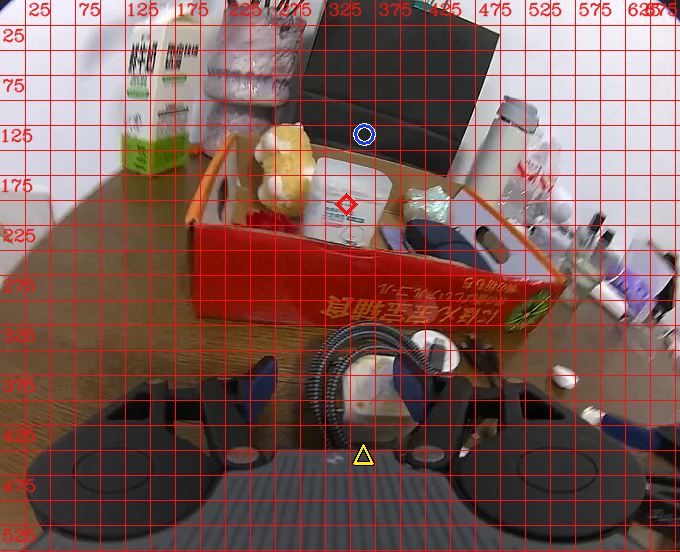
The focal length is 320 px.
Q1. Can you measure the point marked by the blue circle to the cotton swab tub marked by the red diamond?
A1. 22.9 centimetres.

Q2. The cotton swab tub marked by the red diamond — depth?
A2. 25.4 centimetres.

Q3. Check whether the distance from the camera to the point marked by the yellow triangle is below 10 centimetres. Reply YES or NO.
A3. YES.

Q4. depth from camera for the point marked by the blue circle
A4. 42.3 centimetres.

